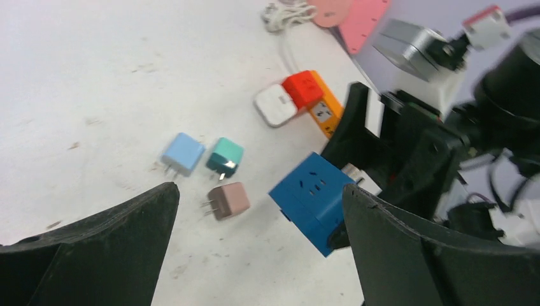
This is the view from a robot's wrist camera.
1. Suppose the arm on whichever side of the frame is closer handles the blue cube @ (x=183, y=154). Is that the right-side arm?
no
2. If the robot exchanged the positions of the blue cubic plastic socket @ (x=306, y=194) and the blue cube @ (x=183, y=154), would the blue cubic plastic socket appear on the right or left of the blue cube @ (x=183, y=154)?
left
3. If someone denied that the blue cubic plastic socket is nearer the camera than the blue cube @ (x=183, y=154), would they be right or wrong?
wrong
